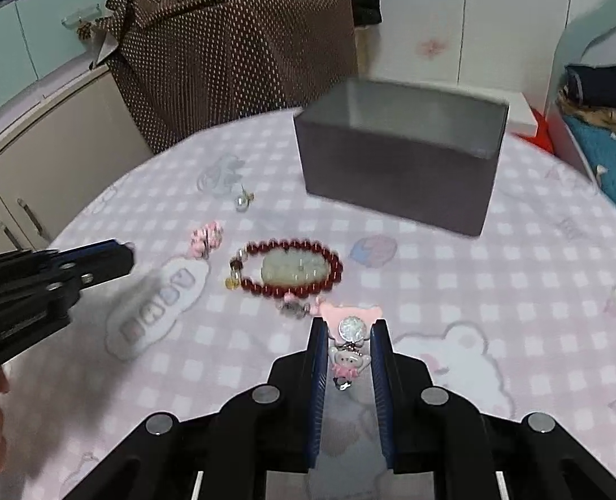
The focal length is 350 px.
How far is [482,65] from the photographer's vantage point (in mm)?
1079

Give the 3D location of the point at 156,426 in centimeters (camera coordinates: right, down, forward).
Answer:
(-3.5, 4.0, 6.7)

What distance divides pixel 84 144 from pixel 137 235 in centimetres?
65.1

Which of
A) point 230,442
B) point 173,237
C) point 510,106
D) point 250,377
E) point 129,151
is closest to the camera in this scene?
point 230,442

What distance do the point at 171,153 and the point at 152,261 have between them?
174 millimetres

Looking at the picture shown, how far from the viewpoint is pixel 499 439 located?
0.205 feet

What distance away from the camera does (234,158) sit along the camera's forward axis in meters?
0.343

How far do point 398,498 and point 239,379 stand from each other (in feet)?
0.341

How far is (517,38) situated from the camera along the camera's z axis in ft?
3.076

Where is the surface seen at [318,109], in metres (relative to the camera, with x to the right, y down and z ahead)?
(0.006, -0.103, 0.242)

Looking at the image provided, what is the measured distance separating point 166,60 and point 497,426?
2.887 feet

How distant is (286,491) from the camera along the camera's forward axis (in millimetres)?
136

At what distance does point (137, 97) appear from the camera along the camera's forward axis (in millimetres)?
817

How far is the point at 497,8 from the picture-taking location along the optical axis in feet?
2.916

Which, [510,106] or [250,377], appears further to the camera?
[510,106]

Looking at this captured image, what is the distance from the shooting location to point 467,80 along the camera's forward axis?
114.6 cm

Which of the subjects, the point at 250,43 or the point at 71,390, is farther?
the point at 250,43
